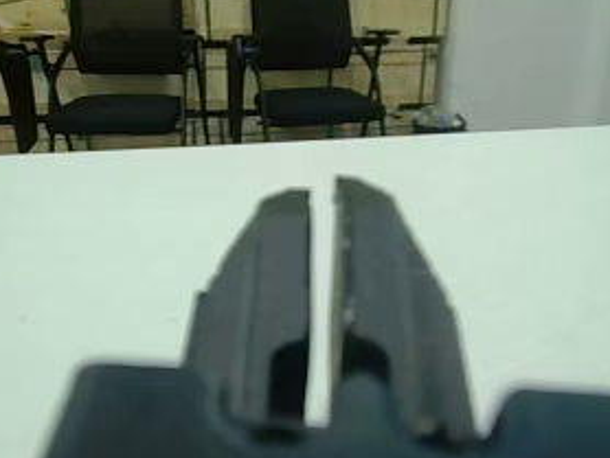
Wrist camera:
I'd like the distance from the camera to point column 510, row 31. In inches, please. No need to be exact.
104in
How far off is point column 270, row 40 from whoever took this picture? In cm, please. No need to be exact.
251cm
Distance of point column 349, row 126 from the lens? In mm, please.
2618mm
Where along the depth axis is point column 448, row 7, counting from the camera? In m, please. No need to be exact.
2.70m
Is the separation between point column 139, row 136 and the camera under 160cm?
no
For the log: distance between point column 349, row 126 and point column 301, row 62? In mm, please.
312mm
